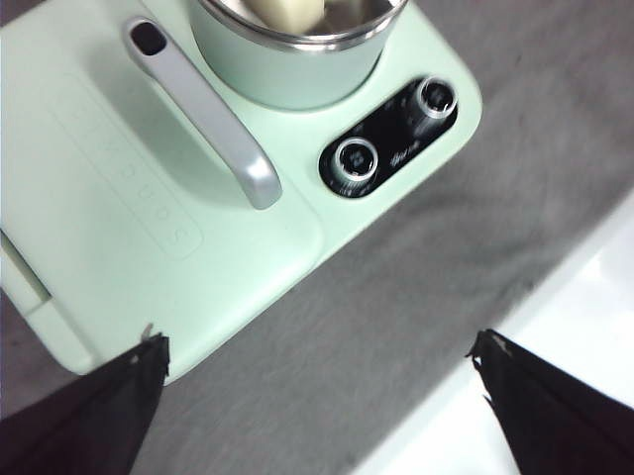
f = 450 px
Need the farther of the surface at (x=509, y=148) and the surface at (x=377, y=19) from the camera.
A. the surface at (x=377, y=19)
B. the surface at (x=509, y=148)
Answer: B
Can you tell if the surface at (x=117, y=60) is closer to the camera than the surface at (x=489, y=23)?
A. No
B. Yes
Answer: B
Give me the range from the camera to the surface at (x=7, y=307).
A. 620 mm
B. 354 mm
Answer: B
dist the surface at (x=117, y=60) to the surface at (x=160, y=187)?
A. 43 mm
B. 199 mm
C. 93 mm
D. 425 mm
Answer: C
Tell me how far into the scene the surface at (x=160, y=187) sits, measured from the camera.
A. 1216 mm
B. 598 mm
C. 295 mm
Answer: C
